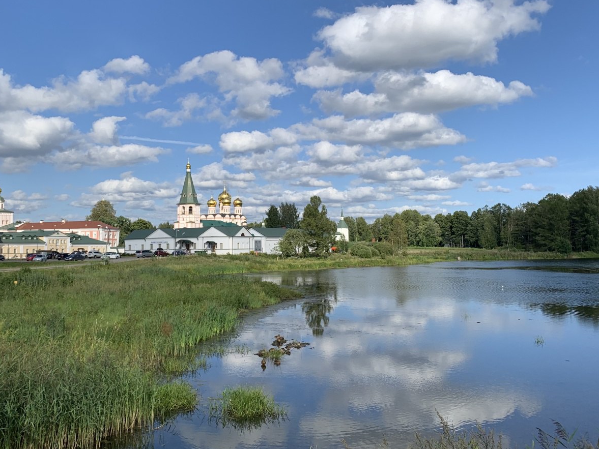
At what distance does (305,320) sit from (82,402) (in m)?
16.3

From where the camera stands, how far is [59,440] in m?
8.69

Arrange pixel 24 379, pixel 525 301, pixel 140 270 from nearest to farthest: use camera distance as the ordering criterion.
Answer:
pixel 24 379 < pixel 525 301 < pixel 140 270

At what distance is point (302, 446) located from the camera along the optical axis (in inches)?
378

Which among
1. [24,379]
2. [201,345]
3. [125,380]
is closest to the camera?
[24,379]

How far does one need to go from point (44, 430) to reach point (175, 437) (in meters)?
2.45

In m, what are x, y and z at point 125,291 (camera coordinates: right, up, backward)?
(-8.39, -3.24, -25.00)

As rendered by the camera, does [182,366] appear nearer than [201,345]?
Yes

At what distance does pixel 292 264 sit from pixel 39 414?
2234 inches

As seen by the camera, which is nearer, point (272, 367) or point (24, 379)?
point (24, 379)

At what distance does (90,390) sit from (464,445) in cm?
661

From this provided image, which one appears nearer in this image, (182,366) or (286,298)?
(182,366)

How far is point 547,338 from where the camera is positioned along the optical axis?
2004cm

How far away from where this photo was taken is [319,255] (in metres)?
76.9

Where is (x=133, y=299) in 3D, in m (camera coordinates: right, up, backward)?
(-7.16, -3.27, -22.37)

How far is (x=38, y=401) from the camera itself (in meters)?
8.50

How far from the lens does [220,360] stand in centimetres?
1631

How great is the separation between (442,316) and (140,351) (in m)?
16.0

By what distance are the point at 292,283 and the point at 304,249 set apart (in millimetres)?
32515

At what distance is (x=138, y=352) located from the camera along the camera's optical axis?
14.3 metres

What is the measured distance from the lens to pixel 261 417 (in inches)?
436

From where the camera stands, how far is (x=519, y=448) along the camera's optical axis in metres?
9.49

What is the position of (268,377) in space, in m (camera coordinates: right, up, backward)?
(-0.84, -4.20, -14.33)
